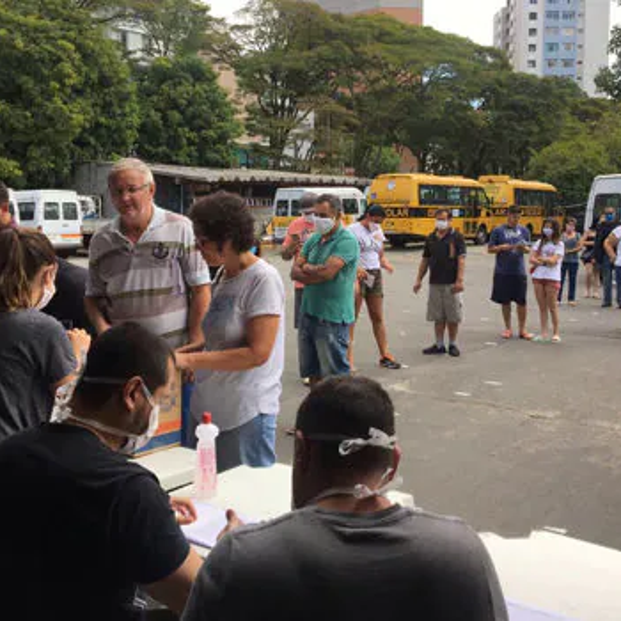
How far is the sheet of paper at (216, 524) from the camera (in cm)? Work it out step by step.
Edges: (181, 525), (250, 522)
Actual size ≈ 23.7 cm
Size in the image = √((250 - 181)² + (525 - 522)²) = 69 px
Focal length ≈ 890 px
Depth = focal length · actual size / size in the image = 890 · 23.7 / 69 = 305.7 cm
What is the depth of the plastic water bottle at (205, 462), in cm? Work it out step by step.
Edges: (207, 412), (205, 501)
Actual size ≈ 34.1 cm
Size in the image = √((207 - 205)² + (501 - 412)²) = 89 px
Depth = focal length · actual size / size in the image = 890 · 34.1 / 89 = 341.0 cm
